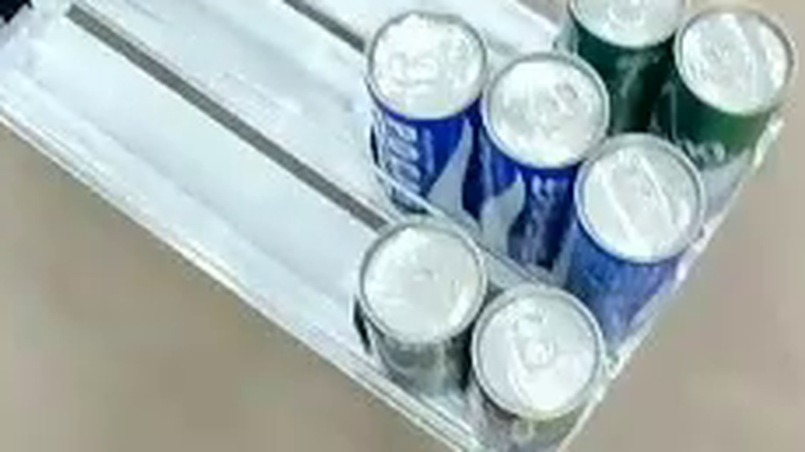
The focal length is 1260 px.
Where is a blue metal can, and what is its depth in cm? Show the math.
Pixel: (638, 197)
Endpoints: (577, 212), (680, 264)
Span in the image = √((680 − 577)² + (264 − 212)²) = 115 px
Real span ≈ 4.6 cm
Depth = focal length × real span ÷ span in the image = 1260 × 4.6 ÷ 115 = 50.4 cm
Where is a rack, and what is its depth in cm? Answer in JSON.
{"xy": [180, 61], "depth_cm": 67.9}
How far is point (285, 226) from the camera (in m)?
0.64
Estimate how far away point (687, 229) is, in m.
0.48
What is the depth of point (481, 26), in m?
0.66
